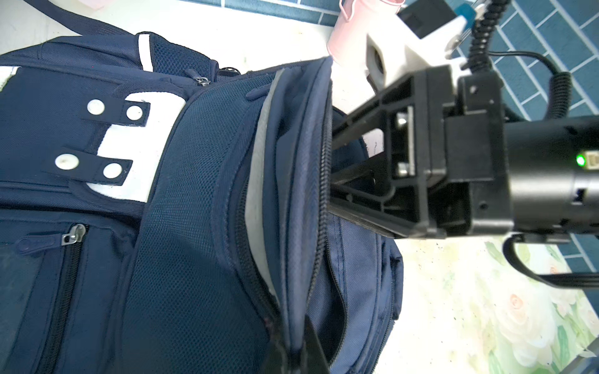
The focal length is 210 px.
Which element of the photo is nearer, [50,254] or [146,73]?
[50,254]

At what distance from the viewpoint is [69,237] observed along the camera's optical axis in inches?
6.35

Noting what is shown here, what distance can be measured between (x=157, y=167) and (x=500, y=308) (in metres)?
0.53

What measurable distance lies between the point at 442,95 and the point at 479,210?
0.174 feet

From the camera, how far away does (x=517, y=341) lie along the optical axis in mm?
338

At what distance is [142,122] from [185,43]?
0.705 ft

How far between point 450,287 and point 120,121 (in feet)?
1.58

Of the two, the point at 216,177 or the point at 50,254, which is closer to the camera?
the point at 216,177

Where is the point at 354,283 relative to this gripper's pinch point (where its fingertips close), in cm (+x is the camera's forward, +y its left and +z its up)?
(6.3, -4.8, -0.6)

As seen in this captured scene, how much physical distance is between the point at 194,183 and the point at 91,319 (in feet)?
0.40

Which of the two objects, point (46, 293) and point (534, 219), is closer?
point (534, 219)

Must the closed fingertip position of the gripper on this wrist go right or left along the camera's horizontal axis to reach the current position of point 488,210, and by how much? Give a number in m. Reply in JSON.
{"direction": "right", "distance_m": 0.086}

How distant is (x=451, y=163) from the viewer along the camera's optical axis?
96 mm

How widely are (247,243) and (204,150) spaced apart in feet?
0.25

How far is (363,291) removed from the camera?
161mm

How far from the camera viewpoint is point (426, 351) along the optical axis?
11.17 inches

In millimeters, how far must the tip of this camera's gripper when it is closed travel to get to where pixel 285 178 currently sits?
61

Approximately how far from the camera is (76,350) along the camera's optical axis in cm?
14.9

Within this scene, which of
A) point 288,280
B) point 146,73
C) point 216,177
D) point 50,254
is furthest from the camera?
point 146,73

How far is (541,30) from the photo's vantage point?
0.48 metres

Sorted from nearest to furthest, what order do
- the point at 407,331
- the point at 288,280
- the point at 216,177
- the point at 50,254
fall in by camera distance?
1. the point at 288,280
2. the point at 216,177
3. the point at 50,254
4. the point at 407,331

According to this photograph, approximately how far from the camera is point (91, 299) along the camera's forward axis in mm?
155

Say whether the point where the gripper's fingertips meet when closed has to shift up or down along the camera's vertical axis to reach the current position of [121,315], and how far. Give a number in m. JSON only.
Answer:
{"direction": "down", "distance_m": 0.022}

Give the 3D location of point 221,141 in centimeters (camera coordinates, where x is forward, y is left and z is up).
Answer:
(14.6, 4.9, 4.0)

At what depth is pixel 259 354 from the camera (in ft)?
0.33

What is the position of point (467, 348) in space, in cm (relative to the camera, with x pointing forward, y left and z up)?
(30.6, -25.8, -19.9)

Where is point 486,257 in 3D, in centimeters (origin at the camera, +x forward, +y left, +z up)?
(38.0, -35.4, -9.2)
